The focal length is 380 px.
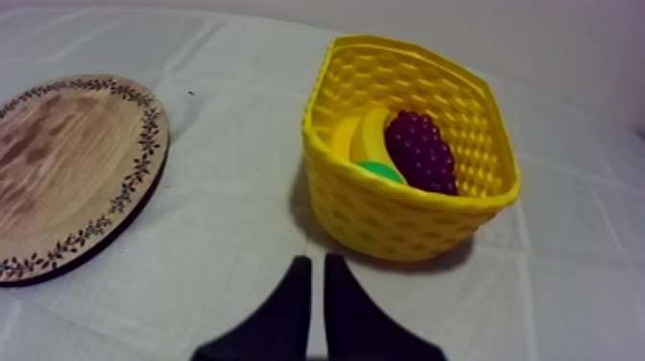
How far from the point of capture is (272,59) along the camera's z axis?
50.5 centimetres

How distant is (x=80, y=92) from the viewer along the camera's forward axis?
385 millimetres

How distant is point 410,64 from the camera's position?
39.7 cm

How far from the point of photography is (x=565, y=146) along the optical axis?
52.3 cm

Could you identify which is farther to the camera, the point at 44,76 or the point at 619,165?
the point at 619,165

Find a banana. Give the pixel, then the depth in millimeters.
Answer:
[363,134], 376 millimeters

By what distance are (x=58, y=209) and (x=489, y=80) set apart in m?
0.659

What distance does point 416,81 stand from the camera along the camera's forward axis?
408mm

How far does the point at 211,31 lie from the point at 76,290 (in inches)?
17.45

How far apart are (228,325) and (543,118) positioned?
0.580 metres

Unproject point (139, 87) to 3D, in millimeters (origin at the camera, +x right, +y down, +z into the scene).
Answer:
(-235, -114, 399)

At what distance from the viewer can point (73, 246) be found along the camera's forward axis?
25.2 centimetres

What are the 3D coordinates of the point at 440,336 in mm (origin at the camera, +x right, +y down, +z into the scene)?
(87, 126, 278)

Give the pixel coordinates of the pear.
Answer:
[383,171]

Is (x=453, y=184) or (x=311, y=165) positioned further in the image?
(x=453, y=184)

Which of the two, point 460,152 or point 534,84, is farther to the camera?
point 534,84

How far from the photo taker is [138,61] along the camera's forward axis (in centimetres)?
45.3

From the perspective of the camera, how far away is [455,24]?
0.576 m

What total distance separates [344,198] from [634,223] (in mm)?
493
